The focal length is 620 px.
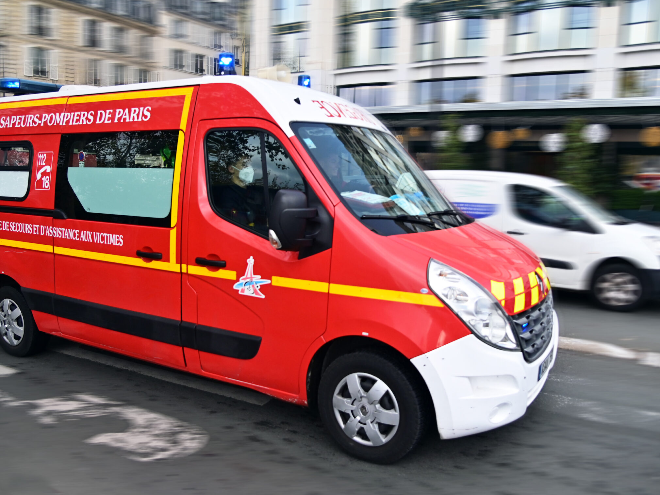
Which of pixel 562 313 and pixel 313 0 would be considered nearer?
pixel 562 313

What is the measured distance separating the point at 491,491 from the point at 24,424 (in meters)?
3.15

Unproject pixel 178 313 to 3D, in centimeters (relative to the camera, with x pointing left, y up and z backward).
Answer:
(108, -47, -445)

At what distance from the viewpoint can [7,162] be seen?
565 cm

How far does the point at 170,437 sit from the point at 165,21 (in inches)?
2071

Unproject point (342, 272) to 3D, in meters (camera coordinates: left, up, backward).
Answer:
(-0.07, -0.15, -3.66)

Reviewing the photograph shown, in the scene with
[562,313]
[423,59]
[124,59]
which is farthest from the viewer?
[124,59]

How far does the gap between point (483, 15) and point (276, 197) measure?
25920 millimetres

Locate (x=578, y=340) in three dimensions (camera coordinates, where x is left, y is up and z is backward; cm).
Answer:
(-259, -97, -646)

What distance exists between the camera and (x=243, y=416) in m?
4.43

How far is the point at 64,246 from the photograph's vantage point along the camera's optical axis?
17.0 ft

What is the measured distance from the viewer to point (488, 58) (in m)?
26.6

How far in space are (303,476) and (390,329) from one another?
39.4 inches

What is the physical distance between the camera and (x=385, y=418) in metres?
3.59

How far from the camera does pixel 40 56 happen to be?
41.1 metres

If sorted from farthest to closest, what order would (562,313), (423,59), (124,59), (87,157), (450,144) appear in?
(124,59) → (423,59) → (450,144) → (562,313) → (87,157)

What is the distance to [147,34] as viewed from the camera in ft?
162

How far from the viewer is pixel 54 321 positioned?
5.40 meters

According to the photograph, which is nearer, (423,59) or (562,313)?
(562,313)

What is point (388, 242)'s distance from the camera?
11.8ft

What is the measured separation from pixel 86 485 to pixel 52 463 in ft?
1.33

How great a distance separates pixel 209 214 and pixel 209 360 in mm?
1026

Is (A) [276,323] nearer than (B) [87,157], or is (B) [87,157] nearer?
(A) [276,323]
